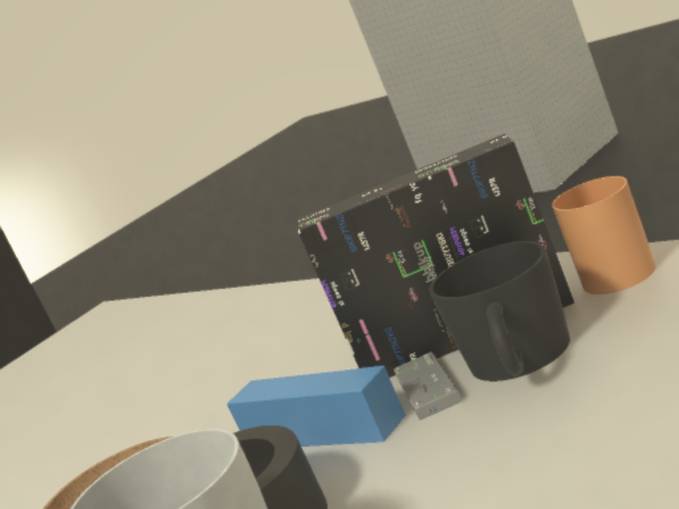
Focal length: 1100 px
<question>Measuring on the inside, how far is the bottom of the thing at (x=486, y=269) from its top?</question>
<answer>6.6 cm</answer>
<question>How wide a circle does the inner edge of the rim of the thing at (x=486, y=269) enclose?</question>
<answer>8.0 cm</answer>
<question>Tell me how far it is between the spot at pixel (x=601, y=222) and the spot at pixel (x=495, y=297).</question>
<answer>12.4 cm</answer>
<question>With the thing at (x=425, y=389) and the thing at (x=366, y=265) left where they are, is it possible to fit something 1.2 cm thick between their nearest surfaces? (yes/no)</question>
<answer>no</answer>
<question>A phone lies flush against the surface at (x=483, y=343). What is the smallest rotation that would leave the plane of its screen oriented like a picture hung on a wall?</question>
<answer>5 deg</answer>
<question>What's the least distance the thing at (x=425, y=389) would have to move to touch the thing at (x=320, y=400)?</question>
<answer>0.7 cm</answer>
